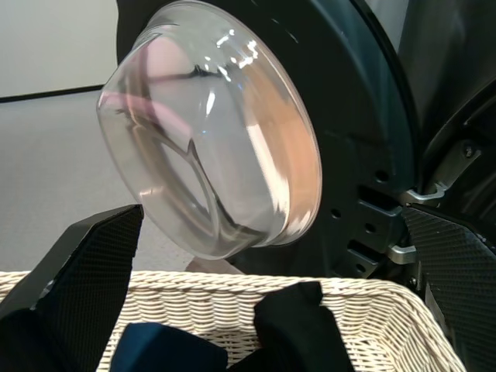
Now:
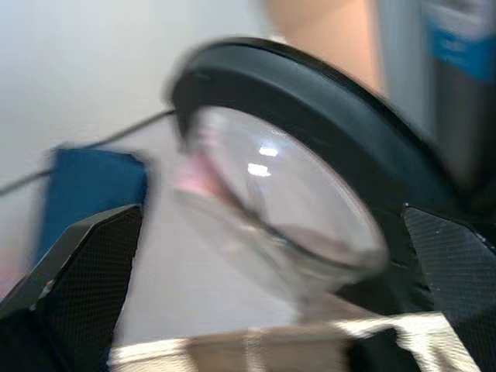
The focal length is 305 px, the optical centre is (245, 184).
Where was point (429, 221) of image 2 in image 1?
on the gripper
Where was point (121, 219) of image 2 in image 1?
on the gripper
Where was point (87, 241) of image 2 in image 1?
on the gripper
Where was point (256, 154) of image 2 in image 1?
[210, 55]
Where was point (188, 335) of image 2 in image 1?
hidden
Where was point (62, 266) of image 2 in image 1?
on the gripper
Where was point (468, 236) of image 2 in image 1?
on the gripper
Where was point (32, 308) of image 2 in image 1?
on the gripper
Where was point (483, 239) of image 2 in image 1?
on the gripper
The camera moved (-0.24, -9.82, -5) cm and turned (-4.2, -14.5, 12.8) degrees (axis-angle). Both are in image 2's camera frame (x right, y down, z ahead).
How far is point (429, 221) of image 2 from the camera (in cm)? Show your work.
In image 1: it moves with the camera, so can't triangulate
Depth ≈ 8.7 cm
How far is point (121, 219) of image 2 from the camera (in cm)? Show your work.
In image 1: it moves with the camera, so can't triangulate
Depth ≈ 9.1 cm
